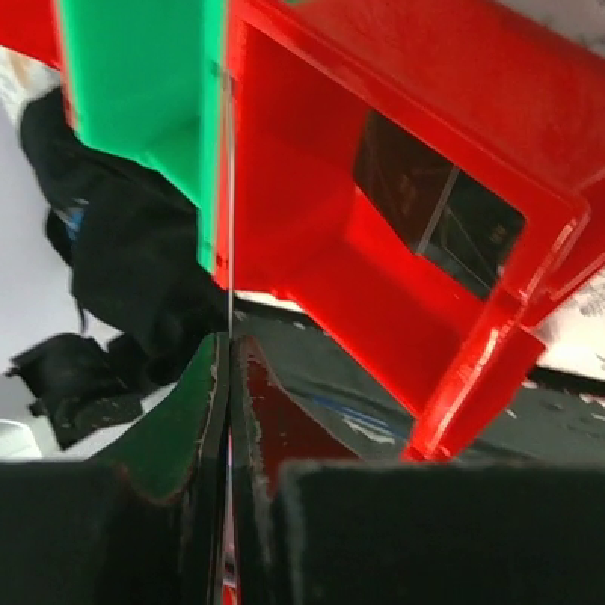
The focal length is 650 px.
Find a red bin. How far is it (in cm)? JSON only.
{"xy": [435, 135], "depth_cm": 15.7}
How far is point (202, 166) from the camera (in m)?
0.255
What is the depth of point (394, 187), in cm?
26.5
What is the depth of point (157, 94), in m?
0.353
